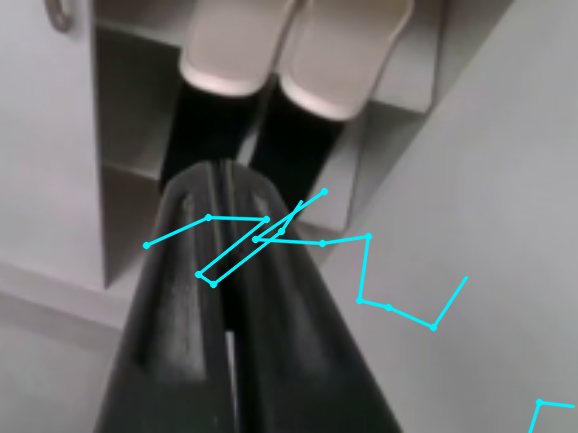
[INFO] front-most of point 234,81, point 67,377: Point 234,81.
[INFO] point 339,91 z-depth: 54.6 centimeters.
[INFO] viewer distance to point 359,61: 56.0 centimeters.
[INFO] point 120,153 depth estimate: 76.2 centimeters.
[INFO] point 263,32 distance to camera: 56.2 centimeters.
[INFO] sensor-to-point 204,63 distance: 53.7 centimeters.
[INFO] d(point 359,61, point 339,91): 3.5 centimeters.
